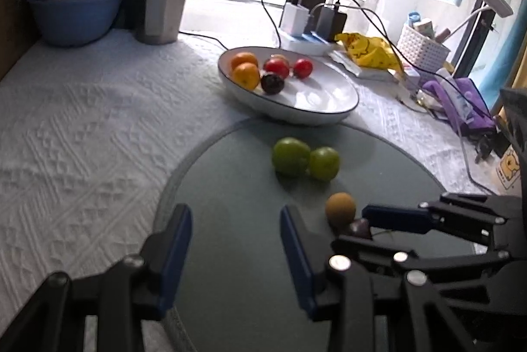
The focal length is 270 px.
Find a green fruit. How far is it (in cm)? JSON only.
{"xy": [291, 153], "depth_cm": 20.2}
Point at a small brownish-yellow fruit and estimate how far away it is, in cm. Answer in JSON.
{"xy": [339, 207], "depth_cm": 17.6}
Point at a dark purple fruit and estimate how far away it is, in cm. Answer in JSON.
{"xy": [272, 82], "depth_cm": 28.4}
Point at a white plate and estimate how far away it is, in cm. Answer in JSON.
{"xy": [322, 98], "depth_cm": 32.1}
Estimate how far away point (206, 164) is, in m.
0.210
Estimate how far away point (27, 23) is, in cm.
27.6
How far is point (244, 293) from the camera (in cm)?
13.8
